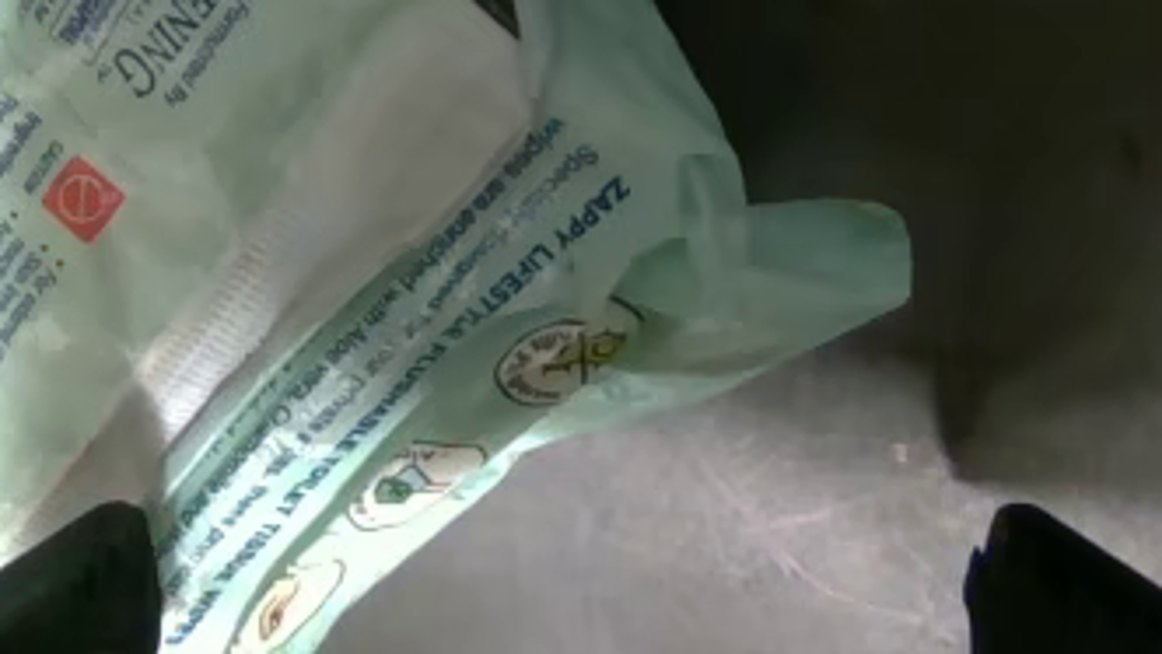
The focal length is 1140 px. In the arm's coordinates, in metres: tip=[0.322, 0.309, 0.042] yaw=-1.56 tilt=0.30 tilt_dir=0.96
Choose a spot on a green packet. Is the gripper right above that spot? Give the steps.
Green packet: pixel (285, 232)
Going straight down, the gripper lands at: (602, 436)
Offset right in the picture: about -0.020 m
Offset up in the picture: about 0.029 m
Picture right, in the arm's axes = (cos(yaw), sin(yaw)) = (cos(-1.56), sin(-1.56)) = (0.011, -1.000)
Picture up, in the arm's axes = (-sin(yaw), cos(yaw)) = (1.000, 0.011)
Move = offset right * picture right + offset up * picture up = -0.020 * (0.011, -1.000) + 0.029 * (1.000, 0.011) = (0.029, 0.020) m
Goal = tip + move = (0.322, 0.309) + (0.029, 0.020) = (0.351, 0.329) m
Distance to move = sqrt(0.029^2 + 0.020^2) = 0.035 m
Lined up (within 0.02 m)? 0.035 >= 0.02, so no
